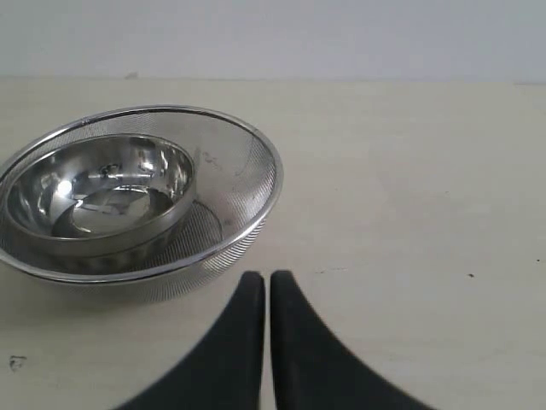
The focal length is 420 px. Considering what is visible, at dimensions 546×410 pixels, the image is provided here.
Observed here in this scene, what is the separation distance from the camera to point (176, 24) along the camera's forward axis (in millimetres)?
552

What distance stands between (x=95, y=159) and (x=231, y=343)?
29.1 centimetres

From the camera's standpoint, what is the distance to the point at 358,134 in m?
0.469

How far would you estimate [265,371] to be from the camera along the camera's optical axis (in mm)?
104

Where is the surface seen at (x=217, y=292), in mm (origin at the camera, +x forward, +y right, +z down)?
(289, -38, 72)

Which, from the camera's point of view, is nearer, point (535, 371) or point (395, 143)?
point (535, 371)

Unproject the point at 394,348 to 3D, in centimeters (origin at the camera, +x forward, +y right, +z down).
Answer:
(25.4, 7.3, 9.6)

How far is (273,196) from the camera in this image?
0.279 meters

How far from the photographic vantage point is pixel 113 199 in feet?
1.074

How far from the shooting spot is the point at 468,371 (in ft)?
0.798

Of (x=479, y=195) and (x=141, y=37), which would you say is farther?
(x=141, y=37)

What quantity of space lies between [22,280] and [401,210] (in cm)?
29.4

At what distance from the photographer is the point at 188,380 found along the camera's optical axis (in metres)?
0.066

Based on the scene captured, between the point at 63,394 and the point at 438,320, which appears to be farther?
the point at 438,320

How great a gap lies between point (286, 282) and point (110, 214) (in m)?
0.244

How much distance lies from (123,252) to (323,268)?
5.41 inches

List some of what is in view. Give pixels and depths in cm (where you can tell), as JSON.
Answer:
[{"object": "round wire mesh bowl", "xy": [247, 184]}, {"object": "smaller shiny steel bowl", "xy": [102, 192], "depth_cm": 32.9}]

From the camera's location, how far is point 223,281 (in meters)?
0.297
